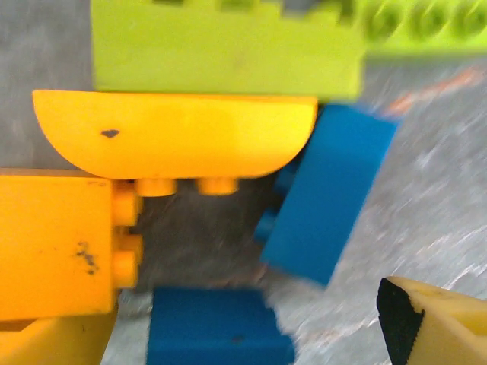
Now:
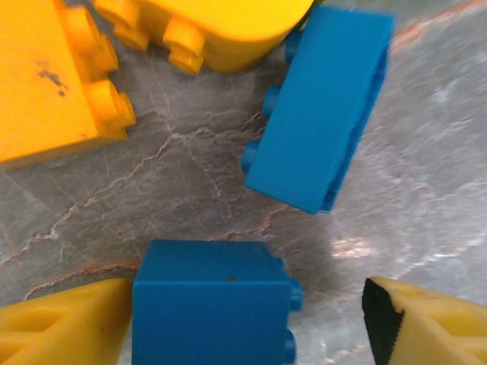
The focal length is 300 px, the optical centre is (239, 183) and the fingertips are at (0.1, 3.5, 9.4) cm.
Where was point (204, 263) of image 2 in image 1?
[209, 316]
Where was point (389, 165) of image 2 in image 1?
[377, 220]
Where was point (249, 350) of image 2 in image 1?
out of view
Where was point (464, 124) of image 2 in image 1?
[442, 186]
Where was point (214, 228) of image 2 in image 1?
[214, 276]
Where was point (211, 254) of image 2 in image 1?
[213, 307]
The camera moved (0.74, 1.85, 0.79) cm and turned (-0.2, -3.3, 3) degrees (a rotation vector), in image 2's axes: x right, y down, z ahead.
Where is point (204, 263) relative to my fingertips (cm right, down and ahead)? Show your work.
Match in image 1: (209, 316)
Lens distortion: small
Without the rotation = (209, 316) rotated by (0.2, 3.3, -3) degrees = (233, 315)
Disparity in y = 315 - 263 = 52 px
Pixels from centre = 315 - 183 = 132 px
Depth = (focal length * move down - pixels from centre * move ahead) / disparity = (300 * 1.85 - 132 * 0.79) / 52 = (555 - 104.28) / 52 = 450.72 / 52 = 8.7 cm
Right of the camera = (x - centre x) * depth / focal length = (204 - 239) * 8.7 / 300 = -1.0 cm
Down from the camera = (y - centre y) * depth / focal length = (263 - 183) * 8.7 / 300 = 2.3 cm
Offset = (right, down, depth) - fingertips = (-1.0, 2.3, 8.7) - (0.1, 3.5, 9.4) = (-1.1, -1.2, -0.7) cm
Between the fingers? maybe
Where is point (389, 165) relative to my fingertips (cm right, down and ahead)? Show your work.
Match in image 1: (377, 220)
Lens distortion: small
Without the rotation = (377, 220) rotated by (0.2, 3.3, -3) degrees = (400, 212)
Disparity in y = 212 - 165 = 47 px
Pixels from centre = 212 - 183 = 29 px
Depth = (focal length * move down - pixels from centre * move ahead) / disparity = (300 * 1.85 - 29 * 0.79) / 47 = (555 - 22.91) / 47 = 532.09 / 47 = 11.3 cm
Right of the camera = (x - centre x) * depth / focal length = (389 - 239) * 11.3 / 300 = 5.7 cm
Down from the camera = (y - centre y) * depth / focal length = (165 - 183) * 11.3 / 300 = -0.7 cm
Offset = (right, down, depth) - fingertips = (5.7, -0.7, 11.3) - (0.1, 3.5, 9.4) = (5.6, -4.2, 1.9) cm
Between the fingers? no
